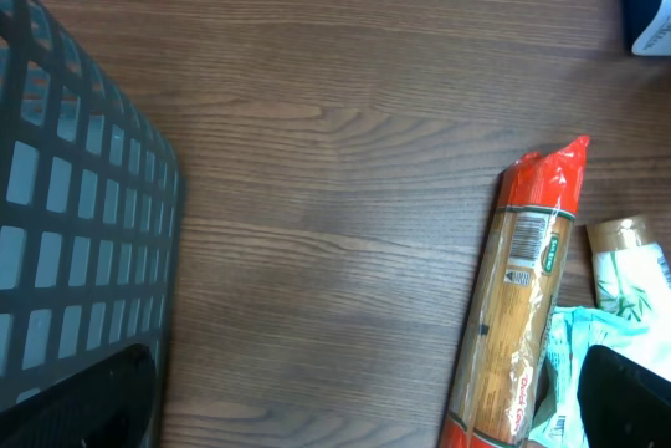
depth reading for the gold cap:
0.338 metres
estimated width of the gold cap:
0.025 metres
